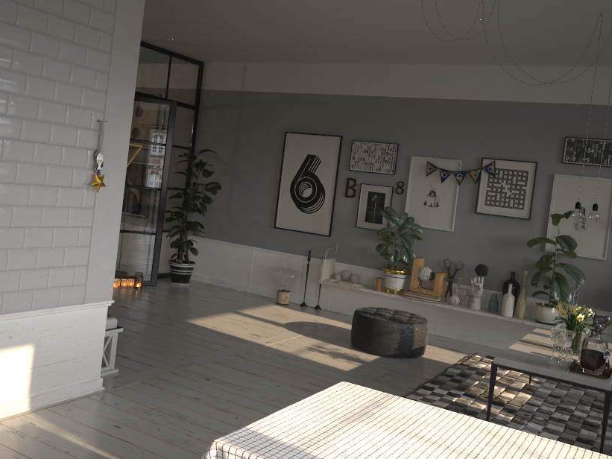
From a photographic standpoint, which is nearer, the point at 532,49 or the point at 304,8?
the point at 304,8

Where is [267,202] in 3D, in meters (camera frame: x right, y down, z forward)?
(-0.49, -0.35, 8.52)

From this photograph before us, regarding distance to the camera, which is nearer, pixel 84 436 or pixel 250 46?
pixel 84 436

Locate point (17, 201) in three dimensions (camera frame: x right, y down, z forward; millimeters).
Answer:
(-1582, -154, 3601)

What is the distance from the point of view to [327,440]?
192 centimetres

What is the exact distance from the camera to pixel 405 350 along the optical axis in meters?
6.10

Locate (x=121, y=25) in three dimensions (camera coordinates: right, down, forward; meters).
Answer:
(-1.15, -1.27, 4.05)

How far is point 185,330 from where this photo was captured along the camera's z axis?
20.4 feet

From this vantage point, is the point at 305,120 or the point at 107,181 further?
the point at 305,120

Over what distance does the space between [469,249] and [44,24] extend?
5059mm

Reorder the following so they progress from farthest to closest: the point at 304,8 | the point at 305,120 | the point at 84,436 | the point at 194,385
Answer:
the point at 305,120, the point at 304,8, the point at 194,385, the point at 84,436

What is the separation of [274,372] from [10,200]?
2.50m

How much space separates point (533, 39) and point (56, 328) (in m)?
4.54

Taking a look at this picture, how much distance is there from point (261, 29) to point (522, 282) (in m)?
3.77

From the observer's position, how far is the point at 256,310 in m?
7.54

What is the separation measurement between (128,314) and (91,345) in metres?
2.37

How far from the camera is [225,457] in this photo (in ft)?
5.85

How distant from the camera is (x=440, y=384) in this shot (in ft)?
17.7

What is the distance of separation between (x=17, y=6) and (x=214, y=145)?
5.54 meters

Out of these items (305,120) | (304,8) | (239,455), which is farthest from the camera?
(305,120)

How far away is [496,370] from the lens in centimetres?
441

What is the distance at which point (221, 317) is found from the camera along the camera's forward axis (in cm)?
695

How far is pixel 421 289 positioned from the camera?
23.6 feet
